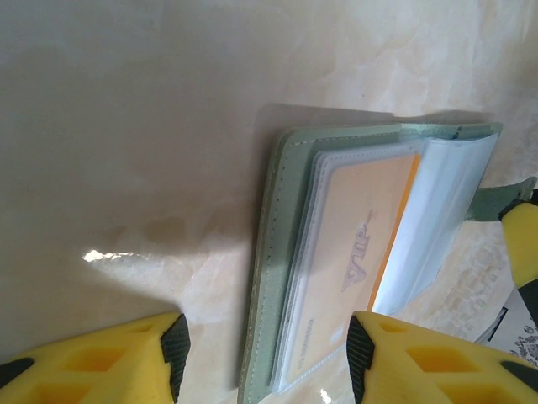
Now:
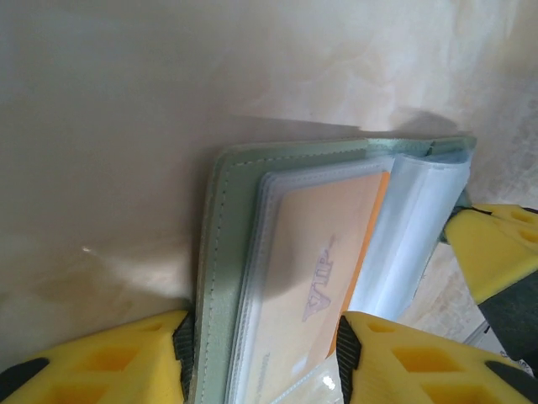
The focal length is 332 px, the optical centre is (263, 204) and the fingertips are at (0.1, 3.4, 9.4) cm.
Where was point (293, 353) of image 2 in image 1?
[333, 320]
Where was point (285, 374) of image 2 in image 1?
[325, 342]
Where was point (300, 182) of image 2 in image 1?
[345, 160]
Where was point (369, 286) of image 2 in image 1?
[398, 262]
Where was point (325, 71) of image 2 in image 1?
[377, 58]
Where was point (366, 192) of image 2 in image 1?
[399, 172]
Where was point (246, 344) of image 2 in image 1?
[295, 308]
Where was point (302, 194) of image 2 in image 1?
[346, 171]
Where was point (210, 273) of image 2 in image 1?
[269, 241]
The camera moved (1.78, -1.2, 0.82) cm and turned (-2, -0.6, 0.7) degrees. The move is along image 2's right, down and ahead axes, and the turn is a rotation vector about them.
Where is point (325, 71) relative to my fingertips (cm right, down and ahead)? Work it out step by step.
In image 1: (377, 58)
Lens distortion: small
Corrected for the turn = (377, 58) rotated by (2, 0.6, -0.7) degrees = (381, 42)
Shift in x = 381 - 325 = 56 px
Pixels from centre = 381 - 263 = 118 px
Depth = (focal length × move right - pixels from centre × move ahead) / shift = (332 × 1.78 - 118 × 0.82) / 56 = (590.96 - 96.76) / 56 = 494.2 / 56 = 8.8 cm
Right of the camera = (x - centre x) × depth / focal length = (325 - 263) × 8.8 / 332 = 1.6 cm
Down from the camera = (y - centre y) × depth / focal length = (71 - 204) × 8.8 / 332 = -3.5 cm
From the fingertips = (right, down, depth) - fingertips = (1.6, -3.5, 8.8) - (0.1, 3.4, 9.4) = (1.5, -6.9, -0.6) cm
Between the fingers? no
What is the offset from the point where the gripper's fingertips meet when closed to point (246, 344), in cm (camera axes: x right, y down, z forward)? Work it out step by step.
In image 1: (295, 308)
Lens distortion: small
Corrected for the turn = (295, 308) rotated by (2, 0.6, -0.7) degrees = (299, 295)
Shift in x = 299 - 246 = 53 px
Pixels from centre = 299 - 263 = 36 px
Depth = (focal length × move right - pixels from centre × move ahead) / shift = (332 × 1.78 - 36 × 0.82) / 53 = (590.96 - 29.52) / 53 = 561.44 / 53 = 10.6 cm
Right of the camera = (x - centre x) × depth / focal length = (246 - 263) × 10.6 / 332 = -0.5 cm
Down from the camera = (y - centre y) × depth / focal length = (344 - 204) × 10.6 / 332 = 4.5 cm
From the fingertips = (right, down, depth) - fingertips = (-0.5, 4.5, 10.6) - (0.1, 3.4, 9.4) = (-0.6, 1.1, 1.2) cm
Between the fingers? maybe
